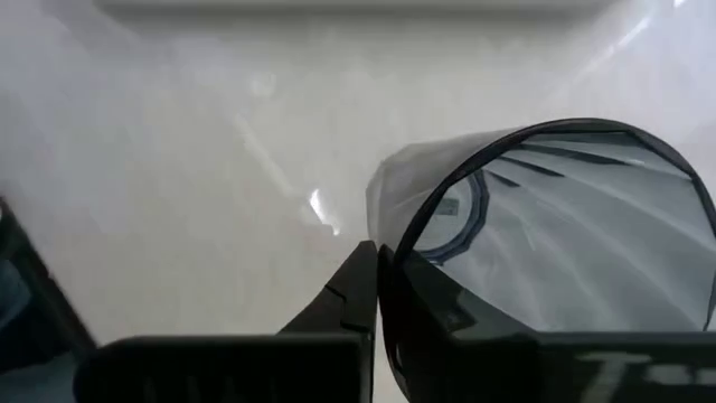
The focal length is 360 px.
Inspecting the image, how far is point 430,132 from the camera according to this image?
0.267m

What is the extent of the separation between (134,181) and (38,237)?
0.091 m

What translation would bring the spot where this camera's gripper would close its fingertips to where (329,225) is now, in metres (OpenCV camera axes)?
(-0.030, 0.000, 0.161)

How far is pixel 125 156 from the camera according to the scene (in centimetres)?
28.4

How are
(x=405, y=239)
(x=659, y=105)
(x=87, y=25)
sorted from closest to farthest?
(x=405, y=239) → (x=659, y=105) → (x=87, y=25)

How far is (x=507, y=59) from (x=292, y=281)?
22.7 centimetres

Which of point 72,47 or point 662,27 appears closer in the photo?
point 662,27

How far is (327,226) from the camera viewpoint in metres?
0.270

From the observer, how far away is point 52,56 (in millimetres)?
290

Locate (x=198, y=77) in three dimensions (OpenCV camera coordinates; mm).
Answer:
(-123, -95, 281)

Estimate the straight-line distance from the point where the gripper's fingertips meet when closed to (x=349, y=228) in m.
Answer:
0.161

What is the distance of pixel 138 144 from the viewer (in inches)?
11.16

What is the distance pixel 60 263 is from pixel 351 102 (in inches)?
10.24

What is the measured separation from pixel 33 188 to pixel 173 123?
0.418 ft

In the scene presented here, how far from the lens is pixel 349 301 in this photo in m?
0.069

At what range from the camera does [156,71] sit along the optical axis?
0.932 feet

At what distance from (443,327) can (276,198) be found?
22.6 cm

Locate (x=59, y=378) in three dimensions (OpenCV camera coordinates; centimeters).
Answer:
(-22.8, 13.7, 27.7)

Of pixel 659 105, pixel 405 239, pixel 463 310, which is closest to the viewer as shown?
pixel 463 310

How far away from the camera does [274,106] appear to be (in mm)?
277

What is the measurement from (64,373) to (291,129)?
0.839 ft

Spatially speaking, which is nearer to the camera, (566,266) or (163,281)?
(566,266)

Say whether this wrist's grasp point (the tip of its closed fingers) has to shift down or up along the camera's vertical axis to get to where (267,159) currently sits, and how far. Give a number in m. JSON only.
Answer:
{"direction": "up", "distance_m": 0.050}

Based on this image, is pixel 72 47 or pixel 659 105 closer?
pixel 659 105

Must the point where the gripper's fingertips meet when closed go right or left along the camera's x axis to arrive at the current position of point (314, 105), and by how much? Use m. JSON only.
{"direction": "left", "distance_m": 0.042}

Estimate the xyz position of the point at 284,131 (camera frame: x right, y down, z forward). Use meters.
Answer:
(-0.054, -0.052, 0.276)

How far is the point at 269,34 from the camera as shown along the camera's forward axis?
0.913 ft
